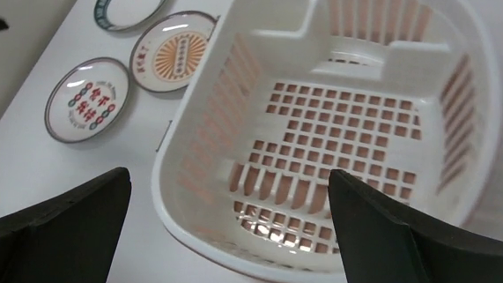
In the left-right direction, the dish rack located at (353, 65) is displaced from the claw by 18 cm to the right.
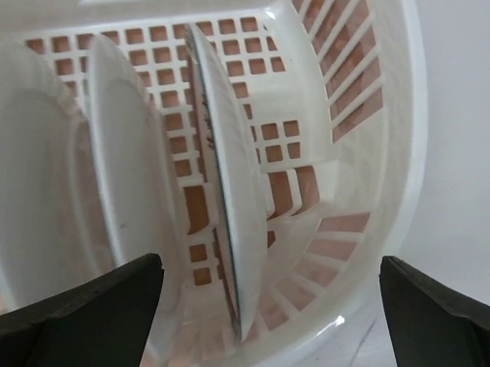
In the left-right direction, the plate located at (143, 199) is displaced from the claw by 6 cm to the left.
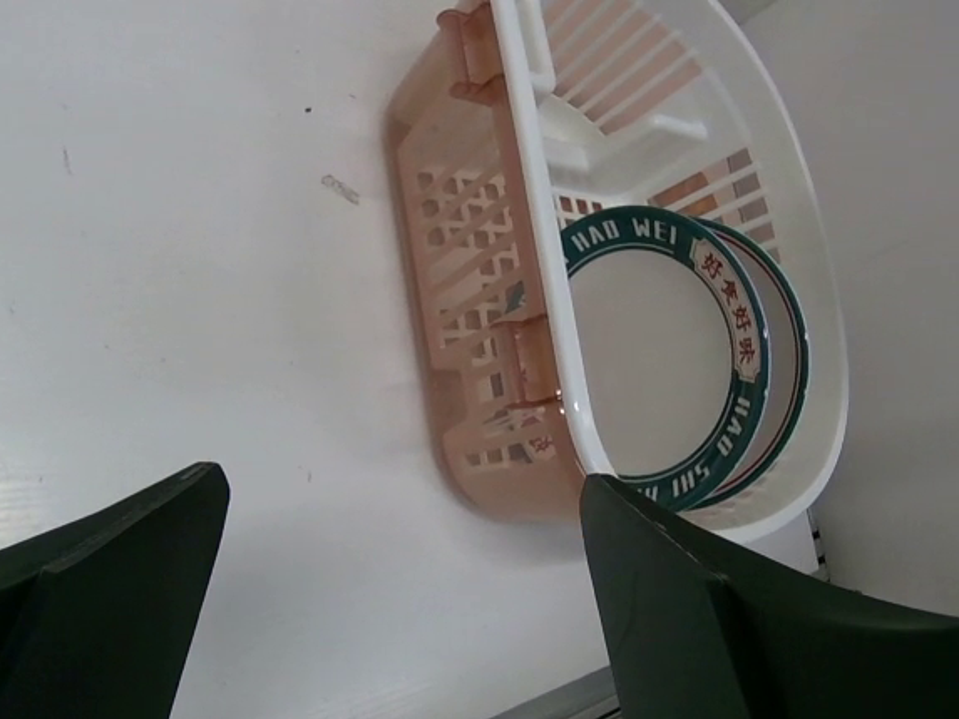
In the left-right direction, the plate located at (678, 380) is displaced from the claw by 16 cm to the right.
